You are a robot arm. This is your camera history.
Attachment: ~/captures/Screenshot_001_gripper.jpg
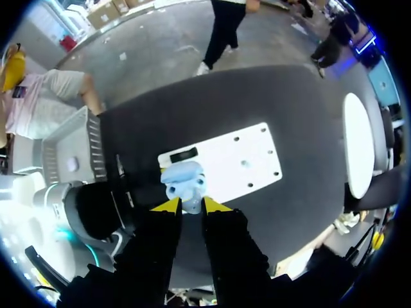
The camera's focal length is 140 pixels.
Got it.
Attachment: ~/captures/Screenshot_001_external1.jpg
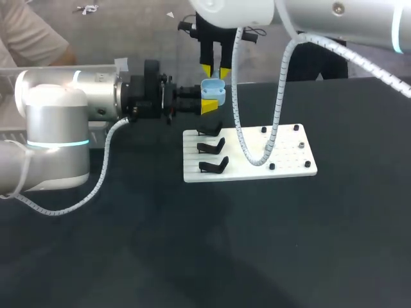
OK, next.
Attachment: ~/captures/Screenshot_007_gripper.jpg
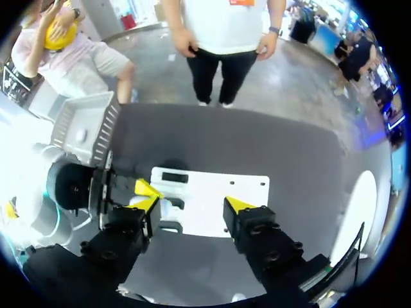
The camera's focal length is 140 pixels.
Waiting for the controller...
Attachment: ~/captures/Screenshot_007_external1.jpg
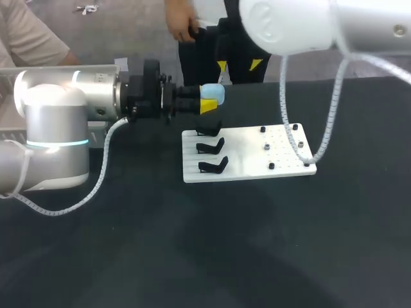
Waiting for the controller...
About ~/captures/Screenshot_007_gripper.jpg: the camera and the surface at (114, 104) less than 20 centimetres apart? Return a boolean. False
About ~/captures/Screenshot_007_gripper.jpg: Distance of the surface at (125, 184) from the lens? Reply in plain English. Its depth is about 16.3 centimetres.
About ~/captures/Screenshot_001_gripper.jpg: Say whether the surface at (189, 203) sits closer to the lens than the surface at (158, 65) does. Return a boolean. True
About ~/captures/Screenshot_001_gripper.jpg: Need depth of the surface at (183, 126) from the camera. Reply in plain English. It's about 33.6 centimetres away.
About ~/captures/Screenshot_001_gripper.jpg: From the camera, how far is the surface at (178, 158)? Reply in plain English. Maybe 30.2 centimetres.
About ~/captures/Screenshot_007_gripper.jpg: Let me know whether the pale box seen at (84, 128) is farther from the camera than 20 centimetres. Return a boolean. True
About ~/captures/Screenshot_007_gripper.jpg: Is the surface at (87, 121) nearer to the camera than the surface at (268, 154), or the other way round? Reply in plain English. The surface at (268, 154) is nearer the lens.
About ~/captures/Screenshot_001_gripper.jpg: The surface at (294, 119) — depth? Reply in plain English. About 32.8 centimetres from the camera.
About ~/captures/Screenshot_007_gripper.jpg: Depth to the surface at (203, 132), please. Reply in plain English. Its depth is about 35.0 centimetres.
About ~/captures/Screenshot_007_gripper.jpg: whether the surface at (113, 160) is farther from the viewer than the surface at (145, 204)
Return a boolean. True
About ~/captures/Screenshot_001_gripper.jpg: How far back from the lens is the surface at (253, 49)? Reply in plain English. 115.6 centimetres, roughly.
